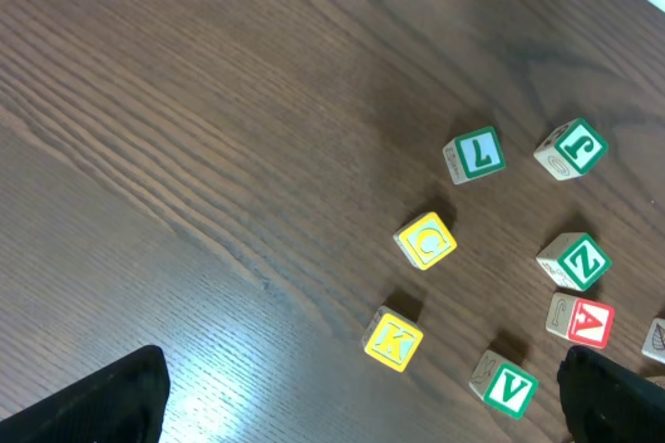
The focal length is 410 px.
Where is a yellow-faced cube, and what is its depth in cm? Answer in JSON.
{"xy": [425, 240], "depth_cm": 27.5}
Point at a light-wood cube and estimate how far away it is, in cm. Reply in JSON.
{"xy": [574, 259], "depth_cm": 28.2}
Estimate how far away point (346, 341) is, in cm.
29.9
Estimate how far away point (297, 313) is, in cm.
29.8
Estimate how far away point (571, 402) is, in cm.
9.2
